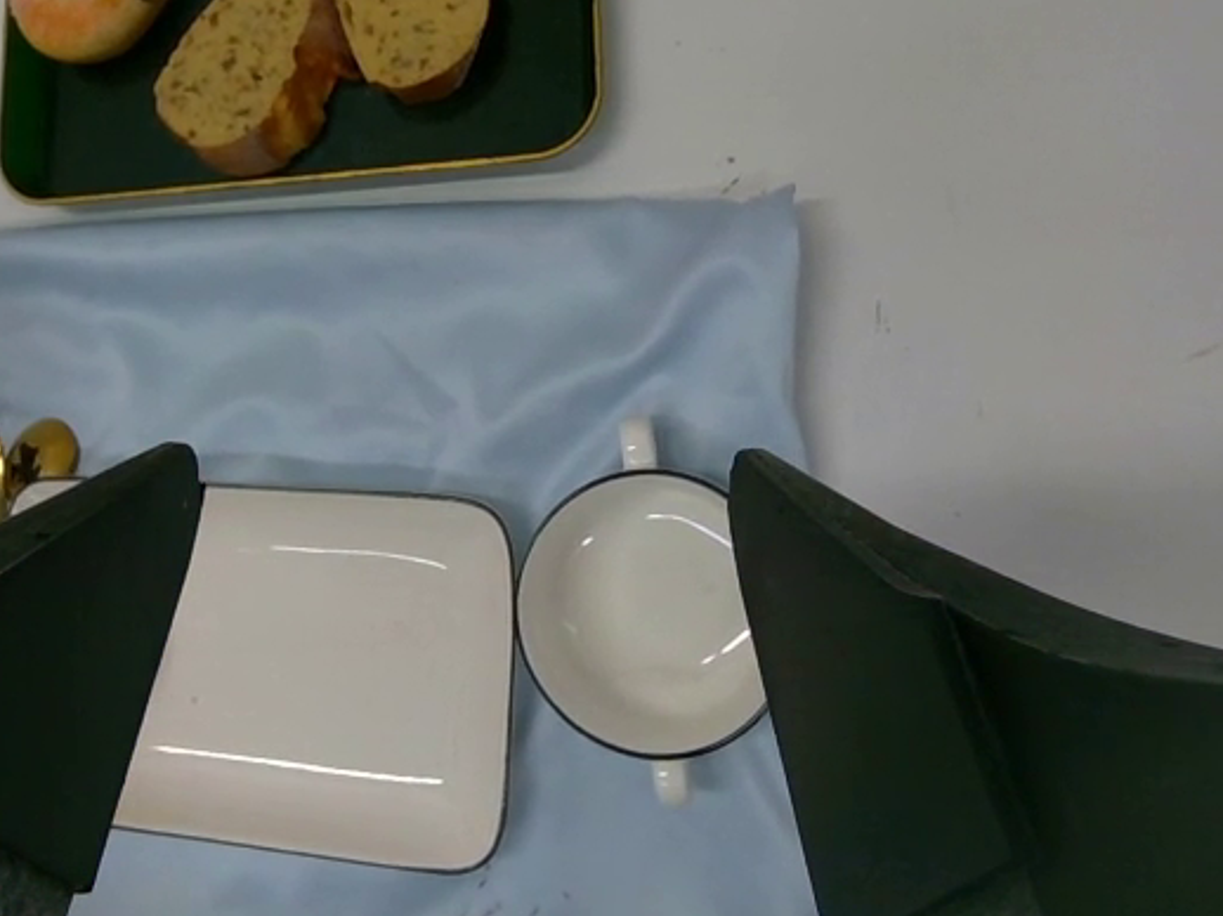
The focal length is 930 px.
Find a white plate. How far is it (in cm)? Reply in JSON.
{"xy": [329, 711], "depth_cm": 40.2}
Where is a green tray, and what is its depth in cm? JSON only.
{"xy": [83, 138], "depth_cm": 48.8}
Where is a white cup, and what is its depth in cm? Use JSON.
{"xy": [633, 633], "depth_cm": 38.0}
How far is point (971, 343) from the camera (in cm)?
38.0
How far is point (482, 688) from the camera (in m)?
0.383
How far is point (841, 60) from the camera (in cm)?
40.6
